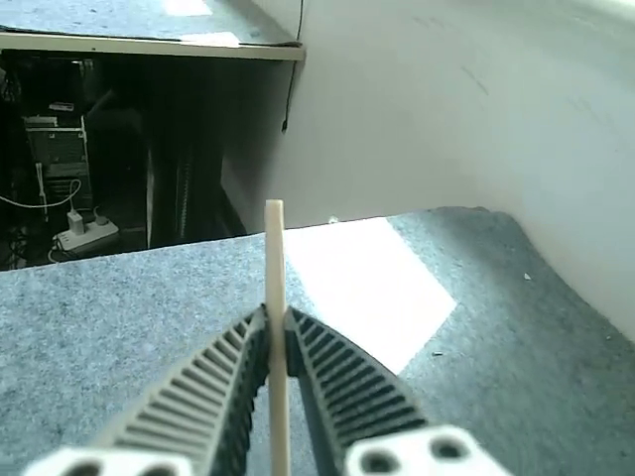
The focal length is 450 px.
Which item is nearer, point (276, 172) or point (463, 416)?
point (463, 416)

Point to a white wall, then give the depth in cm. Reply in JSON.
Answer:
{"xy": [476, 99], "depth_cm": 60.0}

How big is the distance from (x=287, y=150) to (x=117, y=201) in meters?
0.452

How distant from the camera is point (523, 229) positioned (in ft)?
1.838

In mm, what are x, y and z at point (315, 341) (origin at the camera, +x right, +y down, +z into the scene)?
(0, 25, 112)

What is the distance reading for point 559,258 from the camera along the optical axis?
530 mm

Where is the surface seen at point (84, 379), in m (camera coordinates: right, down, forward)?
(-0.158, 0.095, 0.306)

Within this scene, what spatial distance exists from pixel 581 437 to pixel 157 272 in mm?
373

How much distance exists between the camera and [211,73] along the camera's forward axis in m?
0.930

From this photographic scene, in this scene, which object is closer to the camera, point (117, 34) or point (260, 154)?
point (117, 34)

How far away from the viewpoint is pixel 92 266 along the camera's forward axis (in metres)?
0.379

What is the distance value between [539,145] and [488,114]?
0.085 metres

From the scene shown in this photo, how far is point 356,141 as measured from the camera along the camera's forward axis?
84.5cm

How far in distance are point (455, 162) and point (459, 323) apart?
303 mm

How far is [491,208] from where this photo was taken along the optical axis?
0.603 metres

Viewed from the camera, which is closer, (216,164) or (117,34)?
(117,34)

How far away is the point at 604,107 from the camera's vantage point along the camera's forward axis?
1.527ft

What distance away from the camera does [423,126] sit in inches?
27.18
